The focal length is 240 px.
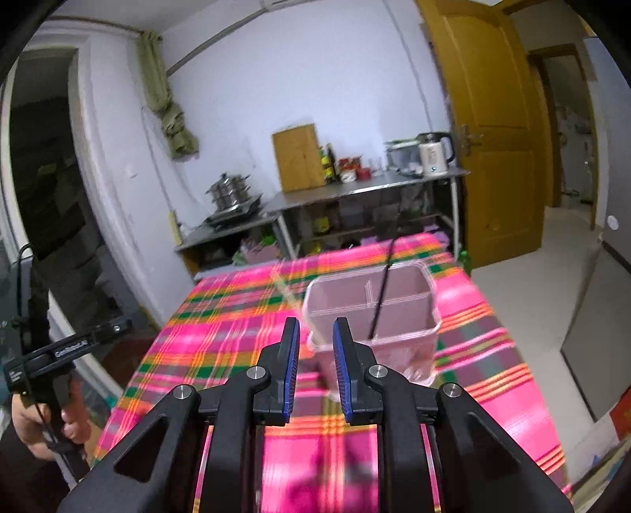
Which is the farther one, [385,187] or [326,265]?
[385,187]

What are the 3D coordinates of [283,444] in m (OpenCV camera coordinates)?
(-0.040, 0.233, 0.253)

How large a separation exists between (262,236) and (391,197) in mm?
898

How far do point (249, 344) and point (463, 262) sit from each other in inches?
53.60

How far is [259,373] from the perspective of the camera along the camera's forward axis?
7.7 cm

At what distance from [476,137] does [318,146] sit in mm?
1022

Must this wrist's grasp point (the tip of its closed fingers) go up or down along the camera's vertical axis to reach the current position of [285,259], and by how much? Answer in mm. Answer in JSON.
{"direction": "up", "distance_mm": 75}

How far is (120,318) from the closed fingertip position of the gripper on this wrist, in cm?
19.8

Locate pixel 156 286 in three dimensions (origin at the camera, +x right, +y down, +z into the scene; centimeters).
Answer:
(-95.8, 12.8, 124.9)

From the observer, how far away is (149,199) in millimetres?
1210

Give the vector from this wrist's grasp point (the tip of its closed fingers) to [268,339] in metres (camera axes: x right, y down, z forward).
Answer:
(-0.087, 0.104, 0.314)

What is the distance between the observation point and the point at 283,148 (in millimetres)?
1525

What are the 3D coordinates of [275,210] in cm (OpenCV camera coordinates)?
(-21.2, -30.5, 130.4)

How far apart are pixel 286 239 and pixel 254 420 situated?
4.427 feet

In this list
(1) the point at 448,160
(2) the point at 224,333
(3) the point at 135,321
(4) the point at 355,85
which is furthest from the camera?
(4) the point at 355,85

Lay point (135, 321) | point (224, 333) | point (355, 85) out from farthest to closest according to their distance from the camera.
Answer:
point (355, 85), point (224, 333), point (135, 321)

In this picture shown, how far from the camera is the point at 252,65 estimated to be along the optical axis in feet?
4.086

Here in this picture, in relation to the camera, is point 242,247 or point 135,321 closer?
point 135,321

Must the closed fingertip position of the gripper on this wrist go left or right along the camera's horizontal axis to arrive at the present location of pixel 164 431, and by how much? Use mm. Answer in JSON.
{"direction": "left", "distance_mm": 47}

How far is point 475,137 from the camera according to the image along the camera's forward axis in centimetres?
105.4

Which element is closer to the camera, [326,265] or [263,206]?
[326,265]

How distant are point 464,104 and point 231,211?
1.550 meters

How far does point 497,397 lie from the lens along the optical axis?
20.9 centimetres

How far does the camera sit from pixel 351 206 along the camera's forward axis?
5.218 feet

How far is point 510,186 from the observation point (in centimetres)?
116.4

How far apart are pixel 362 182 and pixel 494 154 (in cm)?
90.5

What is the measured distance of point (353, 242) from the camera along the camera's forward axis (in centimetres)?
170.3
